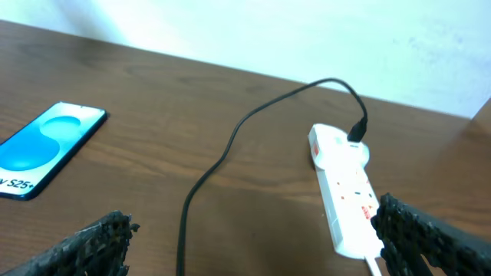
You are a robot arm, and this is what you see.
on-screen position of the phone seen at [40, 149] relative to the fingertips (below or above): above
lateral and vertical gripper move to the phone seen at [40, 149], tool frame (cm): left: 23.3, down: 5.8
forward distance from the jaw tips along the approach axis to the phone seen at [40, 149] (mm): 177
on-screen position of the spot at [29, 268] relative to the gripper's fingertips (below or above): below
